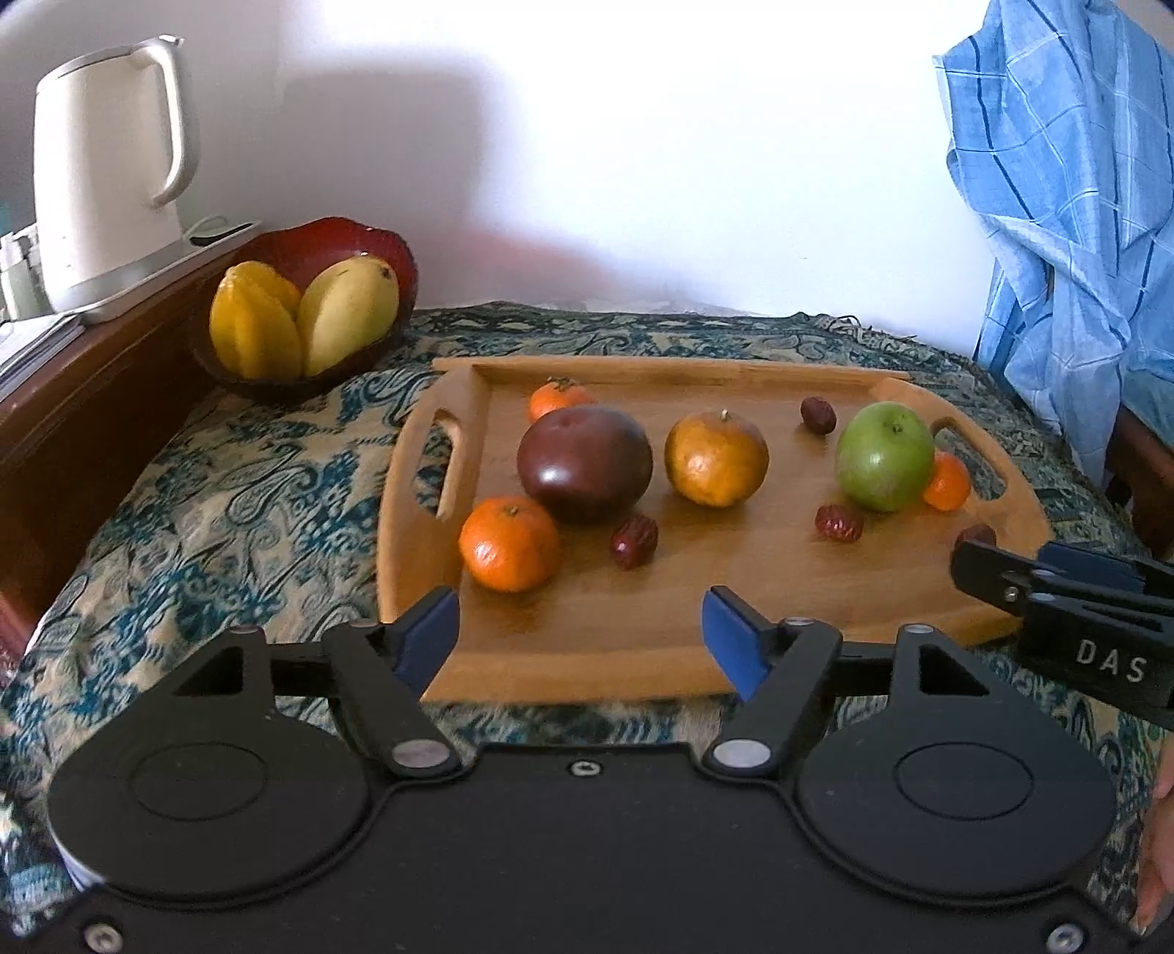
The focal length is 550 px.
If the green apple swapped spots with whatever lies at the centre of the frame, would the green apple head right or left? -> left
If the photo is flipped horizontally, on which side of the green apple would the dark purple fruit at (585, 459) appear: right or left? -> right
